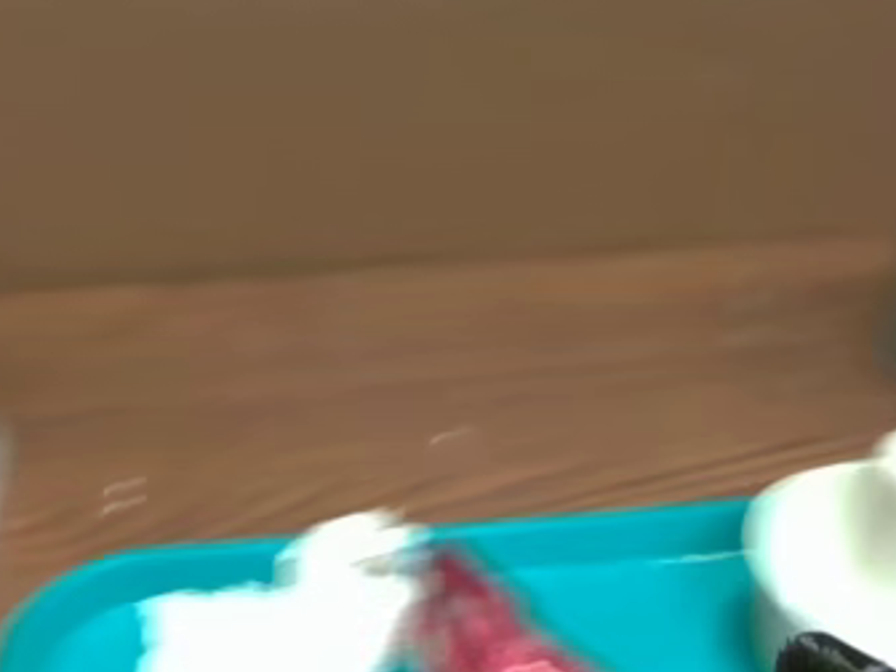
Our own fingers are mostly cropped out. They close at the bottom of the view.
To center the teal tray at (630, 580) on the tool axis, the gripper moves 0.106 meters right and 0.157 meters down.
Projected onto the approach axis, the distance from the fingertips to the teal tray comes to 0.199 meters.
